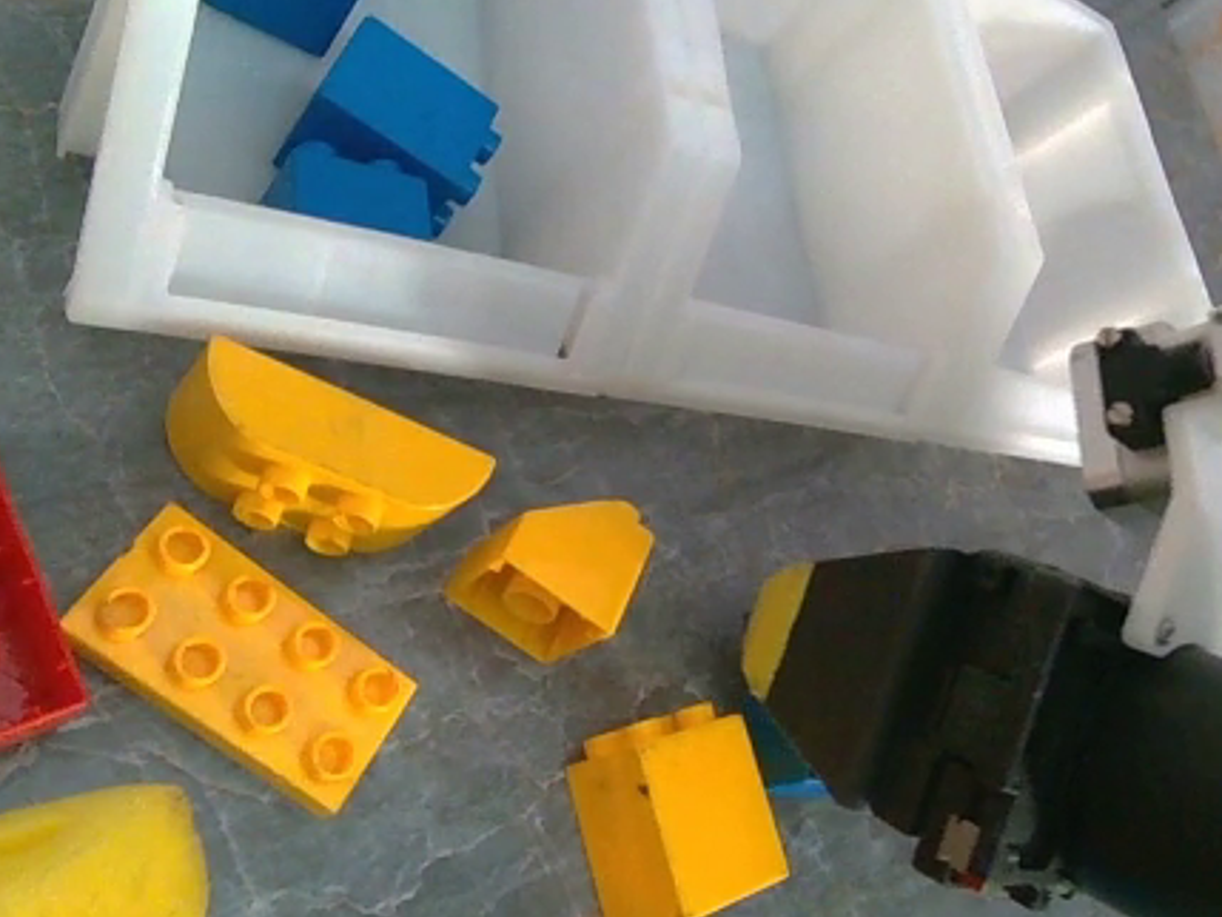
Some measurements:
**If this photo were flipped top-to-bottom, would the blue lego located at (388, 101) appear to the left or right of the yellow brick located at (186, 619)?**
right

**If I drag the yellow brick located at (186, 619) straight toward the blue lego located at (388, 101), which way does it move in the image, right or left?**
right

